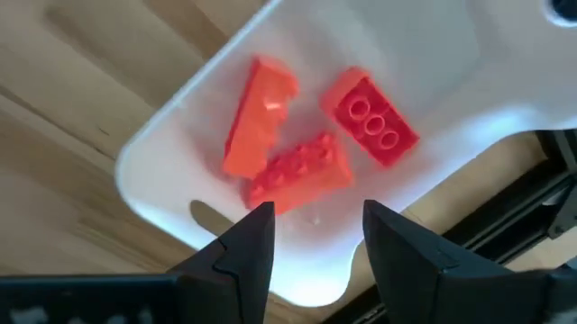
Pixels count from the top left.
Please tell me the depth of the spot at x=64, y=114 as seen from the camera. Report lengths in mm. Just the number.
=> 170
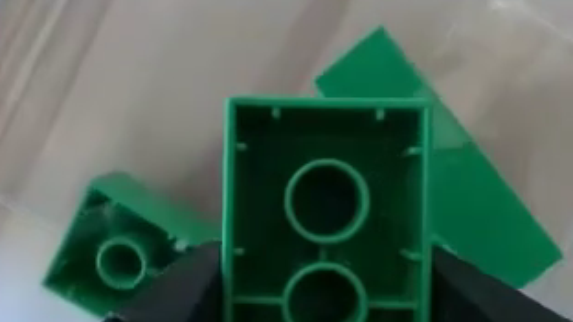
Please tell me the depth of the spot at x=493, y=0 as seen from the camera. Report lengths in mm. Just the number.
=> 158
